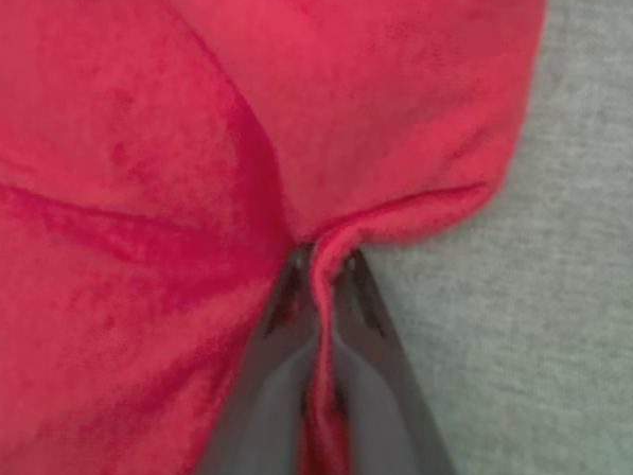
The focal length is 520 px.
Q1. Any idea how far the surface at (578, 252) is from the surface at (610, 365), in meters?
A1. 0.019 m

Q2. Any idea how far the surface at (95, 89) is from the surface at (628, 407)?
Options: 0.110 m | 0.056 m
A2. 0.110 m

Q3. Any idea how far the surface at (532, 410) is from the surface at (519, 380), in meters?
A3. 0.005 m

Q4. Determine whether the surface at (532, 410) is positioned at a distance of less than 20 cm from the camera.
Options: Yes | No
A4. Yes

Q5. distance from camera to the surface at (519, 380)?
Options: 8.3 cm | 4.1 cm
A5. 8.3 cm

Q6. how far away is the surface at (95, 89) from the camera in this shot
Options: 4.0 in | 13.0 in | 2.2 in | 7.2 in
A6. 4.0 in

